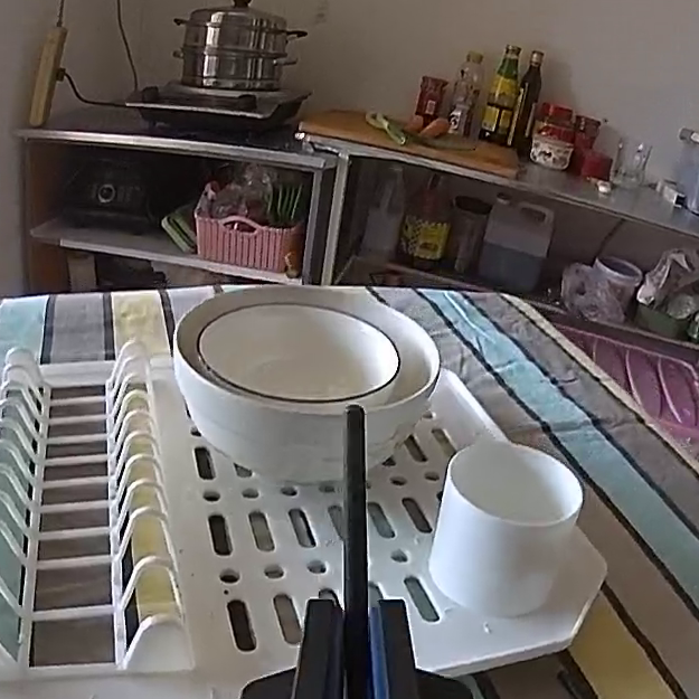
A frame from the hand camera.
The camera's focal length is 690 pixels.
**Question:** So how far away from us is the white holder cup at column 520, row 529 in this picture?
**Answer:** 30.2 cm.

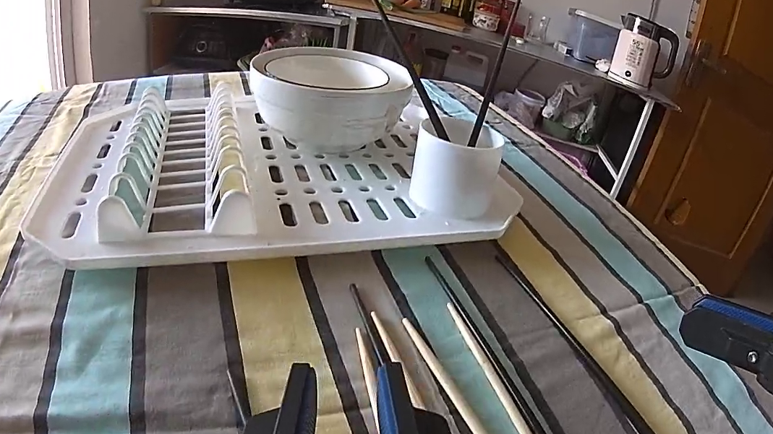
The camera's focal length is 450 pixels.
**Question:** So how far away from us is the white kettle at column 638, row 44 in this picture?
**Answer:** 104.4 cm.

